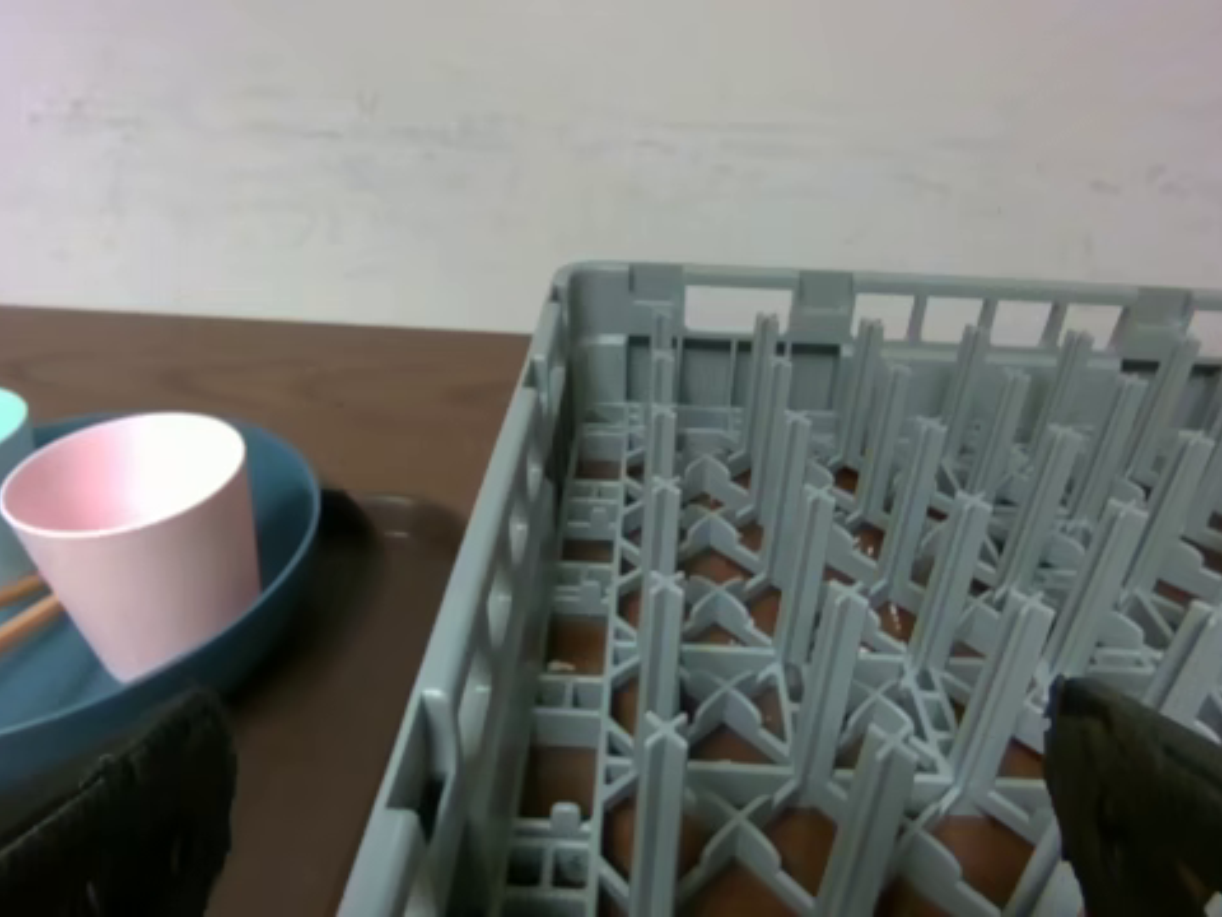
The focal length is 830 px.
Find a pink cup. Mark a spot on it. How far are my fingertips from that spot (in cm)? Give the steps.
Where the fingertips would meet: at (619, 758), depth ≈ 9.5 cm
Pink cup: at (128, 497), depth ≈ 31.0 cm
Forward = object depth − fingertip depth = 31.0 − 9.5 = 21.5 cm
Right of the fingertips ≈ -18.6 cm
Down from the fingertips ≈ -1.9 cm
Total distance = √(forward² + right² + down²) = √(21.5² + (-18.6)² + (-1.9)²) = 28.5 cm
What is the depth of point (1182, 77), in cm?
49.3
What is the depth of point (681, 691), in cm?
31.1
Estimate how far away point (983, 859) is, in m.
0.264
